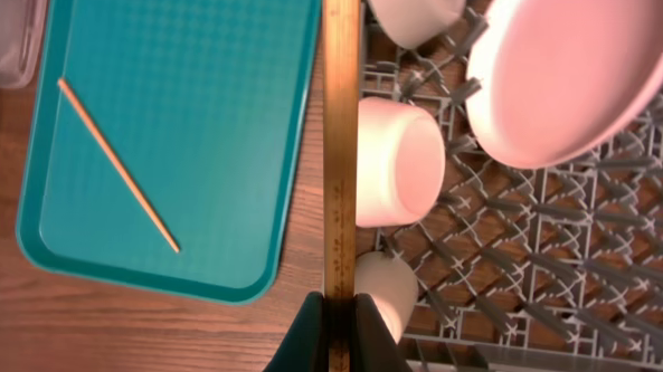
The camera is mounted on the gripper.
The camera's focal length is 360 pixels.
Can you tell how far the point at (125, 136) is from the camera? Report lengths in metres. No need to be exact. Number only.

0.42

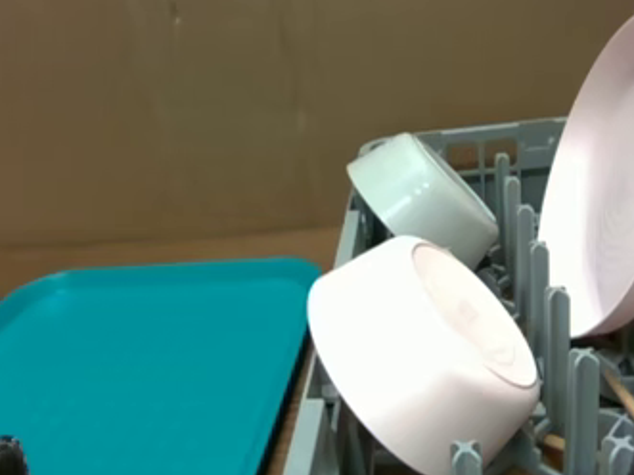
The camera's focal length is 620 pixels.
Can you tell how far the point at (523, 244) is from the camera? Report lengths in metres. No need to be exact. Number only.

0.39

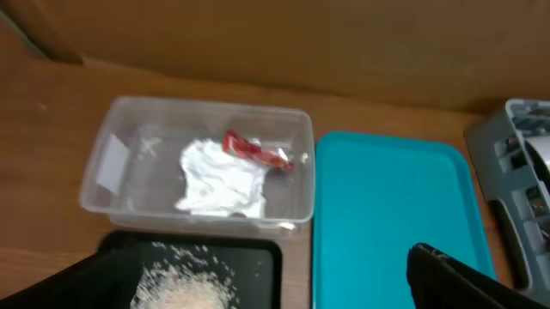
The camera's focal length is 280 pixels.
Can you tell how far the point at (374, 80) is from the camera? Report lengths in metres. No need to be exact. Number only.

0.57

